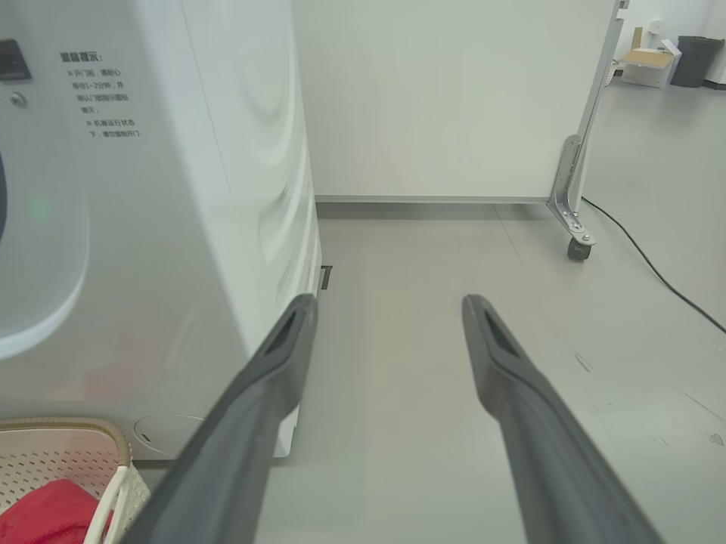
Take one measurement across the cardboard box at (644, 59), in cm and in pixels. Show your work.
Actual size ≈ 30.7 cm
Opposite edges: (628, 52), (673, 73)
Size in the image = √((673 − 628)² + (73 − 52)²) = 50 px
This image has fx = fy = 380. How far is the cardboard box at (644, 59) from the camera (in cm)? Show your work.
Distance from the camera = focal length × actual size / size in the image = 380 × 30.7 / 50 = 233.3 cm
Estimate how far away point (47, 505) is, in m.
0.321
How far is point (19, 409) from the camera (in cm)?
35.2
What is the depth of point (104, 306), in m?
0.273
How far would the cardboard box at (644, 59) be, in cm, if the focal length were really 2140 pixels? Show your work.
Distance from the camera = focal length × actual size / size in the image = 2140 × 30.7 / 50 = 1314.0 cm
